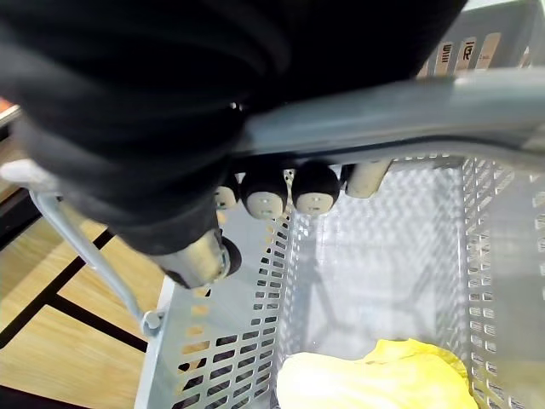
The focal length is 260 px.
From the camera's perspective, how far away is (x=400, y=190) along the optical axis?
0.336m

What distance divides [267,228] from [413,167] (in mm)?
208

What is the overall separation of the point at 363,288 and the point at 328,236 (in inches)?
3.09

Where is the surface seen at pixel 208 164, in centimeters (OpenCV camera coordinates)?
(-1.4, -1.2, 6.1)

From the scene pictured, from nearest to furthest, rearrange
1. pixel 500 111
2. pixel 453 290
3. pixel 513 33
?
pixel 500 111, pixel 513 33, pixel 453 290

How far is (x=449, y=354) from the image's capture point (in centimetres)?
25.0

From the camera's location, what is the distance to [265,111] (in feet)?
0.233

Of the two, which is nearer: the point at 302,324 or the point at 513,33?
the point at 513,33

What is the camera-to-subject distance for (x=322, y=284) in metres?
0.336

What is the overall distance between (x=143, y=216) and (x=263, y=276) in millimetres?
253

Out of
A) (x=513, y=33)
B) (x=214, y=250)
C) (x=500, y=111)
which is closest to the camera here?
(x=500, y=111)

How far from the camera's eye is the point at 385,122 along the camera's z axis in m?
0.062

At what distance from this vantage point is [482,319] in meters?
0.237

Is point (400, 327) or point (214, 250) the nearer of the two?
point (214, 250)

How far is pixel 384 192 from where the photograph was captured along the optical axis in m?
0.344

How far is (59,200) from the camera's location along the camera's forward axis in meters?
0.120

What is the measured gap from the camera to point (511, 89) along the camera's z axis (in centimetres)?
5.2

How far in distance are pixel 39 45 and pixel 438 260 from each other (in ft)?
1.156

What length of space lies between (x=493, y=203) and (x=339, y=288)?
7.10 inches

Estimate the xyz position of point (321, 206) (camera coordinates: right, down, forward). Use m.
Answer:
(0.021, -0.003, 0.097)

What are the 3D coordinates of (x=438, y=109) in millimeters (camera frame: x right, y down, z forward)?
(39, -24, 57)

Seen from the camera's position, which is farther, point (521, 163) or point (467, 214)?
point (467, 214)

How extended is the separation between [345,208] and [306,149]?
0.300 metres
